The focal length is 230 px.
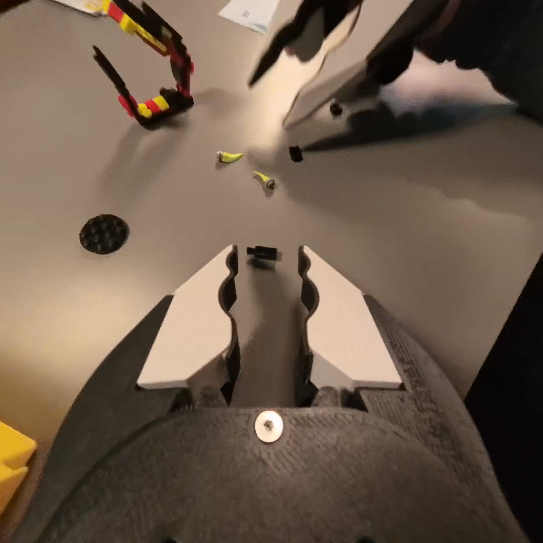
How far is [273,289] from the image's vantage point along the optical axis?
0.16 m

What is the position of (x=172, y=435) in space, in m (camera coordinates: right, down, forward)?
(-0.021, 0.035, 0.049)

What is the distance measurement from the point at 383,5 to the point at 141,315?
0.810ft

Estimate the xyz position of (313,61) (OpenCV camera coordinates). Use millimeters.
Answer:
(44, -221, 241)

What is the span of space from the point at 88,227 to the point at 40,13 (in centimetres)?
30.5

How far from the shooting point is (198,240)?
0.565ft

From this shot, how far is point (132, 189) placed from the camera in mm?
186

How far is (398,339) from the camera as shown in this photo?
0.08 m

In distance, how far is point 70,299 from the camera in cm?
15.6

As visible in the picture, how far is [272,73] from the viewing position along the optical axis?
0.767 ft

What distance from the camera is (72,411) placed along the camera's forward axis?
56 millimetres

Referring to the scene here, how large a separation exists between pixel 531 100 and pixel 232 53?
0.29 meters

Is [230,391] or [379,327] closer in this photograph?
[379,327]

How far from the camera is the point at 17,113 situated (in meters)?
0.21

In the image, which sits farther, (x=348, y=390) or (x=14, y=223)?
(x=14, y=223)

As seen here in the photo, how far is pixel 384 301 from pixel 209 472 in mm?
147

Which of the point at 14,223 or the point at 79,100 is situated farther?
the point at 79,100
